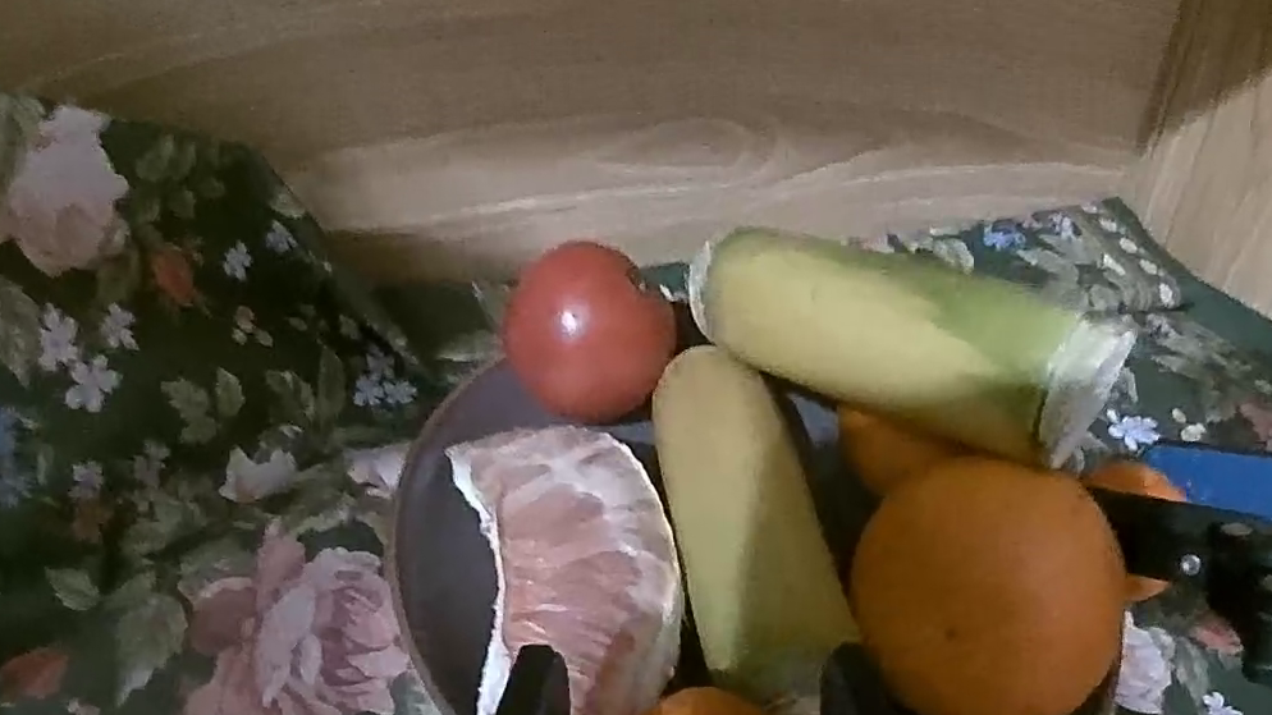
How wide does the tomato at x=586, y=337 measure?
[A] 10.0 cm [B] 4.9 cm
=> B
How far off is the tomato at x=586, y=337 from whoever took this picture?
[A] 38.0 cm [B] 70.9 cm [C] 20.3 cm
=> C
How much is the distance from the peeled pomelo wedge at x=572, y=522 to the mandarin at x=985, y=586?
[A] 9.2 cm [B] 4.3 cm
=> A
